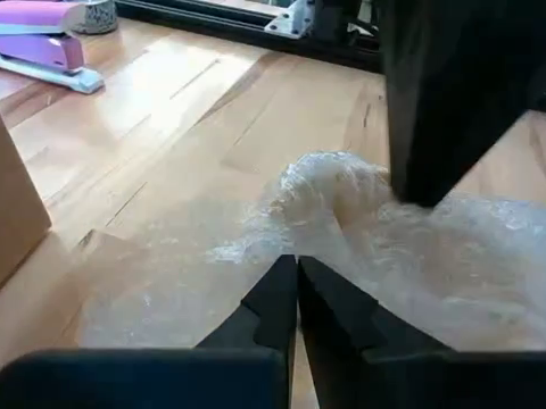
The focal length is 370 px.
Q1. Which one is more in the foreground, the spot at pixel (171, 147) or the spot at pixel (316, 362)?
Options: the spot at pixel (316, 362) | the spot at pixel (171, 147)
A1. the spot at pixel (316, 362)

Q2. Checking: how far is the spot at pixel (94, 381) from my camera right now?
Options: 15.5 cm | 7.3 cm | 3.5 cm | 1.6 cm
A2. 3.5 cm

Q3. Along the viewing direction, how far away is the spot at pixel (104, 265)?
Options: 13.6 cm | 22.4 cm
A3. 22.4 cm

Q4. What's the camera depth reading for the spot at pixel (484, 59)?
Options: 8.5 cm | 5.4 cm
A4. 8.5 cm

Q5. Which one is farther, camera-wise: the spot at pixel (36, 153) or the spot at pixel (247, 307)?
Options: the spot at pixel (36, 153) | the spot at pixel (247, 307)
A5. the spot at pixel (36, 153)

